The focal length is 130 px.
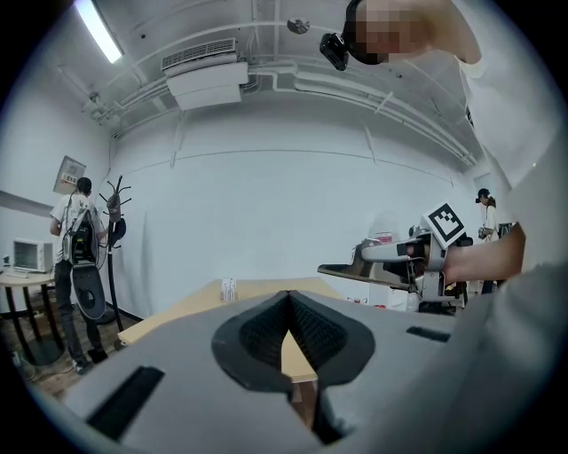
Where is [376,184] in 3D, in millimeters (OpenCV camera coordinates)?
(1173, -520, 1478)

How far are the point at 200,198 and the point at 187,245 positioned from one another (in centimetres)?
52.7

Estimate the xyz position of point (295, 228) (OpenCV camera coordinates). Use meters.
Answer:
(0.112, 0.029, 1.334)

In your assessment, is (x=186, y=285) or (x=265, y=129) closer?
(x=186, y=285)

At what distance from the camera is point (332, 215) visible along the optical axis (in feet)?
4.527

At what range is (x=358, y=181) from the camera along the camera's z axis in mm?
1463

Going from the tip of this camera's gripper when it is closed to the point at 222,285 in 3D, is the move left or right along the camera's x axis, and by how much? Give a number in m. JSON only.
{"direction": "left", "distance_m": 0.394}

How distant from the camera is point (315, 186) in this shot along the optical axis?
141.0 centimetres

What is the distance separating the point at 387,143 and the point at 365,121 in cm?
50.6

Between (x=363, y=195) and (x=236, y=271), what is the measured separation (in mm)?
1640

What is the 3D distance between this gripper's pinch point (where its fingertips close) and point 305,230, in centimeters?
124.5

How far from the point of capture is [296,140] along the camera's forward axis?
148.6cm

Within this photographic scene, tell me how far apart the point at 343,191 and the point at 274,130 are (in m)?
1.142

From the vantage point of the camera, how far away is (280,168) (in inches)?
55.68

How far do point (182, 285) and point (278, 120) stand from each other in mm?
2329

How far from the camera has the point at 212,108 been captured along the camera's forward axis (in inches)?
59.60

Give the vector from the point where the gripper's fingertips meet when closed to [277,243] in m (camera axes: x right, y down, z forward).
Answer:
(-0.081, 0.123, 1.193)

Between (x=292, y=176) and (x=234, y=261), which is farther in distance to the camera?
(x=292, y=176)

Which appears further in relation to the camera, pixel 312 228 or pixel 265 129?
pixel 265 129

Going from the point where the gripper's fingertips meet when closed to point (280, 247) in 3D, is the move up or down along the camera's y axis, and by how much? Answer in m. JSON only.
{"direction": "down", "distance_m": 0.167}

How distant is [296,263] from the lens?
1288 mm

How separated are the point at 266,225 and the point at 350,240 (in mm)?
899

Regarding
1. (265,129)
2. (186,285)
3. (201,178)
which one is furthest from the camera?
(265,129)

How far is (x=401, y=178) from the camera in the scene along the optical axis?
1536 millimetres

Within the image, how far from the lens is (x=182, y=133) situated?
4.683 ft

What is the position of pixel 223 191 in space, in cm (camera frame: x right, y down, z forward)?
(-65.9, -36.0, 134.0)

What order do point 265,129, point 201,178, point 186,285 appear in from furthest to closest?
point 265,129, point 201,178, point 186,285
